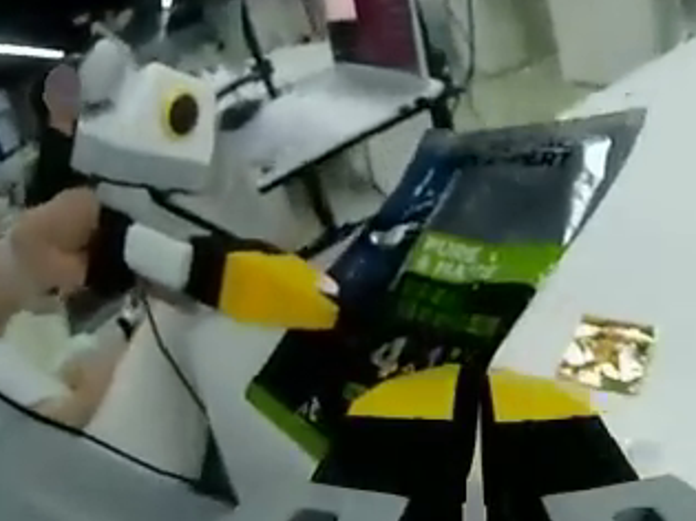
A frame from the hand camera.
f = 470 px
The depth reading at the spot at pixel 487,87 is 10.6 feet.
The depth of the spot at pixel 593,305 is 1.1 feet.
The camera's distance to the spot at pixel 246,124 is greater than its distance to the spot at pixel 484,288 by 2.0 feet.
